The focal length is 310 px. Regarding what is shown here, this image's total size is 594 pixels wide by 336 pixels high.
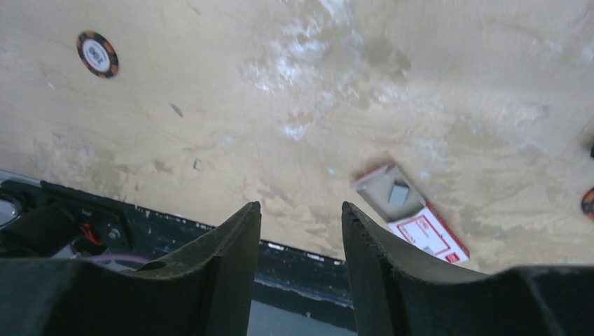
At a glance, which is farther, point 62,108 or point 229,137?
point 62,108

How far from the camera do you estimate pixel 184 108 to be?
0.27 metres

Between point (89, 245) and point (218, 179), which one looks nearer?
point (218, 179)

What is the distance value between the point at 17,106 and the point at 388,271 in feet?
1.46

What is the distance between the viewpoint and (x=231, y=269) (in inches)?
3.52

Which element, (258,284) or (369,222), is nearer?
(369,222)

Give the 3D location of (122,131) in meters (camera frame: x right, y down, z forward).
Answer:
(-0.187, -0.042, 0.312)

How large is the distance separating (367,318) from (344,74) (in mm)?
169

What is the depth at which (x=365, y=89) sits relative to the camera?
218mm

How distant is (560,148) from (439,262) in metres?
0.19

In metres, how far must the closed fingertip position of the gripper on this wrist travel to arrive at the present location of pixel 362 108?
0.12

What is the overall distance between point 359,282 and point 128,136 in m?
0.30

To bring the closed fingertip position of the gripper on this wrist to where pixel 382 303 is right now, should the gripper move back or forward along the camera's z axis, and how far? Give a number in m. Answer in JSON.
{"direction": "back", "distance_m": 0.073}

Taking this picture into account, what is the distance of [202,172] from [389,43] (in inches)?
8.38

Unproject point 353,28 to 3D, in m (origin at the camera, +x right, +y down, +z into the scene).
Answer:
(0.033, -0.095, 0.199)

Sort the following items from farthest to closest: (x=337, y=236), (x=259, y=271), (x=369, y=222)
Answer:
(x=259, y=271)
(x=337, y=236)
(x=369, y=222)

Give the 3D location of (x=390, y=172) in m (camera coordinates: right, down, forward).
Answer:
(0.071, 0.000, 0.245)

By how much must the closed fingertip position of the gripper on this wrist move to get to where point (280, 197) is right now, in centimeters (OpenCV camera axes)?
(-2.0, -0.2, 15.1)

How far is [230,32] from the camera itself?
224 mm

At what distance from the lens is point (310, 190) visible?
28.3cm

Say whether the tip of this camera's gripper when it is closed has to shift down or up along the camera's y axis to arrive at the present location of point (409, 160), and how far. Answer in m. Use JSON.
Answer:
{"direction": "up", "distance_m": 0.035}

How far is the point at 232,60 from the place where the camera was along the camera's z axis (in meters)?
0.24

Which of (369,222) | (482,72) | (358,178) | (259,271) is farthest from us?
(259,271)

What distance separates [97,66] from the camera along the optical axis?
274 mm

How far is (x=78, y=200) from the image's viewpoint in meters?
0.39

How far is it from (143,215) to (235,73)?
0.24 meters

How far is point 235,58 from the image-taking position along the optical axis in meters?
0.23
